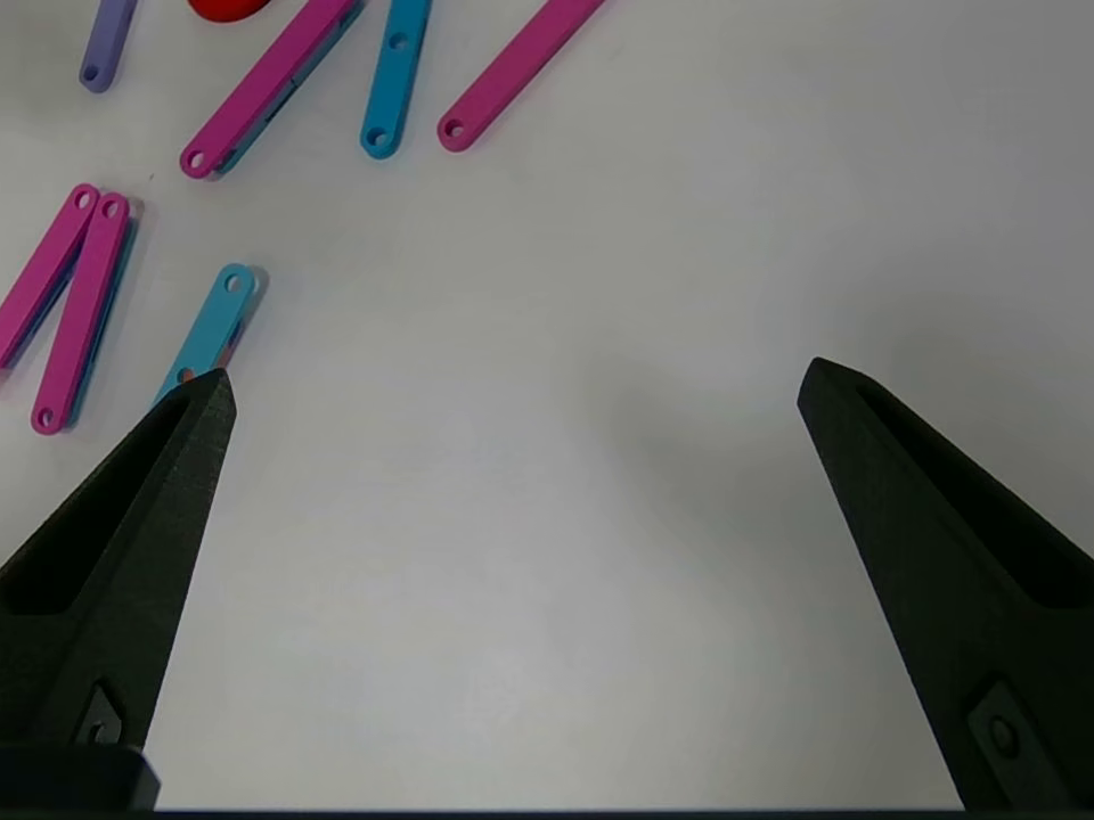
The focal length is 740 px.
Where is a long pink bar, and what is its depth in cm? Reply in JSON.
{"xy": [92, 277], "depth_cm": 37.6}
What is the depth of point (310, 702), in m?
0.315
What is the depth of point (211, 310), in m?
0.353
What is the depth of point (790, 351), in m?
0.288
